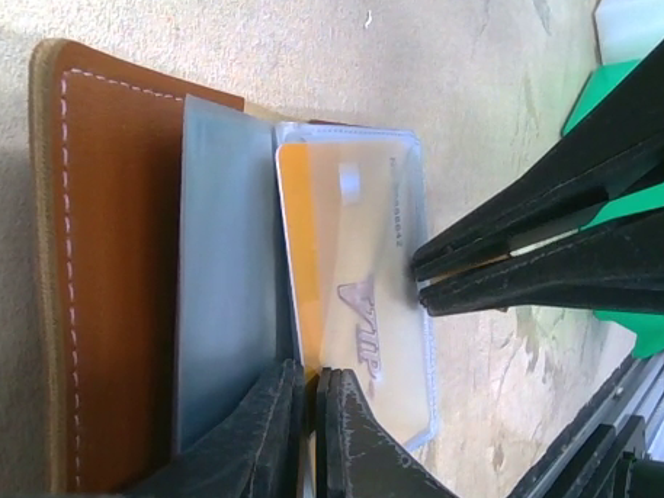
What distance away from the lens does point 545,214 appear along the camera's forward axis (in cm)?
15.0

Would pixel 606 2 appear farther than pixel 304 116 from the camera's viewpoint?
Yes

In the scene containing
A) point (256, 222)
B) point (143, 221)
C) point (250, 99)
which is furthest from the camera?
point (250, 99)

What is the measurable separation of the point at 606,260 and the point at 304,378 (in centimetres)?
7.0

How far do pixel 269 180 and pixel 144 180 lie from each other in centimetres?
3.1

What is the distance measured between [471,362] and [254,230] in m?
0.17

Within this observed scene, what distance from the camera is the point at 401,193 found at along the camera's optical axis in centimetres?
17.1

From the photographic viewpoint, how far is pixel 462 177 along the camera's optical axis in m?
0.26

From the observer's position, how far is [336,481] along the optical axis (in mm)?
79

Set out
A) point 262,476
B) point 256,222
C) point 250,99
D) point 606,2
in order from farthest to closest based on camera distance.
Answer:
1. point 606,2
2. point 250,99
3. point 256,222
4. point 262,476

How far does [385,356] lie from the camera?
6.41 inches

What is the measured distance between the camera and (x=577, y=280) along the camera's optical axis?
0.458ft

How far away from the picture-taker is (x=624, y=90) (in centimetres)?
13.2

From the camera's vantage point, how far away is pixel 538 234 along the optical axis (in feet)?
0.53

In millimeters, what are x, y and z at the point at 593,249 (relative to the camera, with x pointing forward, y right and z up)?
(136, 58, 0)

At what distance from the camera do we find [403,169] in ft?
0.56

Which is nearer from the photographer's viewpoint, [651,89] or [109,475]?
[109,475]

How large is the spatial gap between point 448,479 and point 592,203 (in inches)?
5.57

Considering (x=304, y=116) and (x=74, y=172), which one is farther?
(x=304, y=116)

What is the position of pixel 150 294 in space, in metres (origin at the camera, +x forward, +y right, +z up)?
(0.104, -0.030, -0.008)

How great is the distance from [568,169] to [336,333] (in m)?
0.06

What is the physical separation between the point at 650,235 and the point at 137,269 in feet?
0.33

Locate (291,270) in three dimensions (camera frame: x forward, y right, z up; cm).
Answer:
(13.2, -0.8, -0.5)
